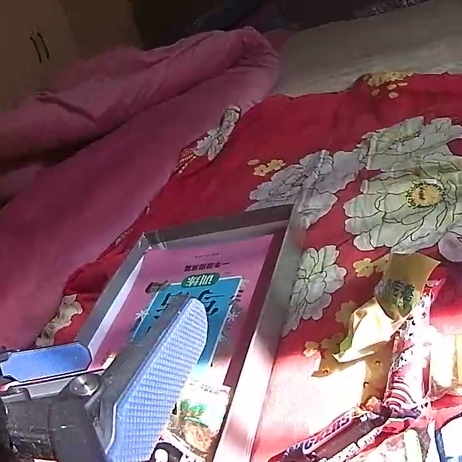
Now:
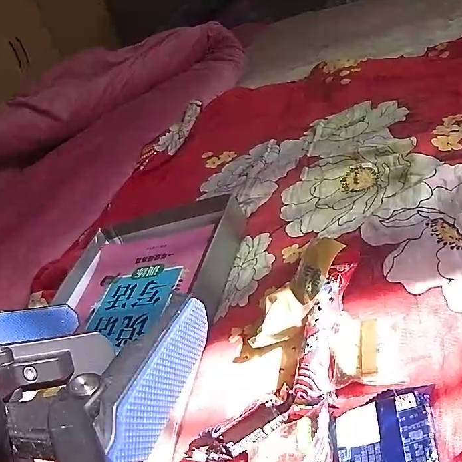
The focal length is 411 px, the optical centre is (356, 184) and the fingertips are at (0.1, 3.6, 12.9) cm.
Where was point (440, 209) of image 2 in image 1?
out of view
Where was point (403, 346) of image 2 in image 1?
out of view
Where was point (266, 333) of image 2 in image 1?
[355, 348]
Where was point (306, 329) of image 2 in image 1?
[397, 343]
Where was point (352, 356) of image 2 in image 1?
[448, 368]
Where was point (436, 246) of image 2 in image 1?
out of view
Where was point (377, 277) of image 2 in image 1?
[460, 292]
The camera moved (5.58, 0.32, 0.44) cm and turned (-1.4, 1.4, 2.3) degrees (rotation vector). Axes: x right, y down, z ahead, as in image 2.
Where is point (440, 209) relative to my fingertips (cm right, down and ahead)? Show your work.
Match in image 1: out of view, so can't triangulate
Estimated depth ≈ 30.6 cm
Right of the camera = (x - centre x) × depth / focal length = (440 - 356) × 30.6 / 411 = 6.3 cm
Down from the camera = (y - centre y) × depth / focal length = (209 - 184) × 30.6 / 411 = 1.9 cm
From the fingertips = (right, down, depth) - fingertips = (6.3, 1.9, 30.6) - (0.1, 3.6, 12.9) = (6.2, -1.7, 17.7) cm
Between the fingers? no
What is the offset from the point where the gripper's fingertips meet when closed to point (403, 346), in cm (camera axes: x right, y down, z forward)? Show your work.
Match in image 1: out of view, so can't triangulate
Estimated depth ≈ 23.8 cm
Right of the camera ≈ 2.9 cm
Down from the camera ≈ 9.9 cm
From the fingertips = (right, down, depth) - fingertips = (2.9, 9.9, 23.8) - (0.1, 3.6, 12.9) = (2.8, 6.3, 10.9) cm
Between the fingers? no
